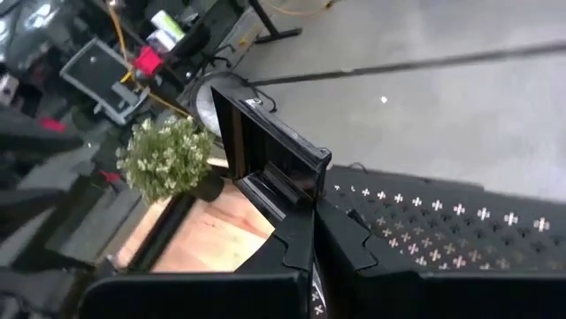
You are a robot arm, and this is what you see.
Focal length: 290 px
What's the range from the camera to the square plate at 266,159? Tell me briefly. 0.131 m from the camera.
I want to know how far the surface at 156,179 is from the camera. Tell me briefly. That's 0.541 m.
The surface at 435,37 — depth? Tell me briefly. Around 1.826 m.
Say how far the square plate at 266,159 is from the surface at 133,217. Tell me briefly. About 2.901 m apart.
the depth at the surface at 200,212? Tell me briefly. Maybe 0.669 m.
What depth does the camera see the surface at 49,235 at? Tell me briefly. It's roughly 0.841 m from the lens.
Find the depth of the surface at 133,217. Tell me briefly. The depth is 2.611 m.
Need to know if the surface at 95,131 is further from the camera than the surface at 465,245. Yep.
